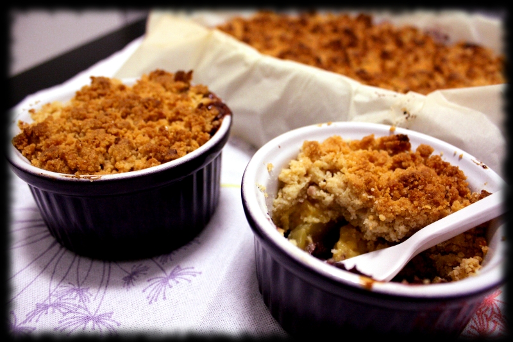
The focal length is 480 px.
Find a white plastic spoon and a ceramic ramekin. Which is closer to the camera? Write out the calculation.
White plastic spoon: at (424, 239), depth ≈ 16.8 cm
Ceramic ramekin: at (347, 291), depth ≈ 14.6 cm
Comparison: 14.6 < 16.8
Answer: ceramic ramekin
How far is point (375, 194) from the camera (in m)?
0.181
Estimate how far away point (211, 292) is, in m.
0.195
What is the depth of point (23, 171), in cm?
18.7
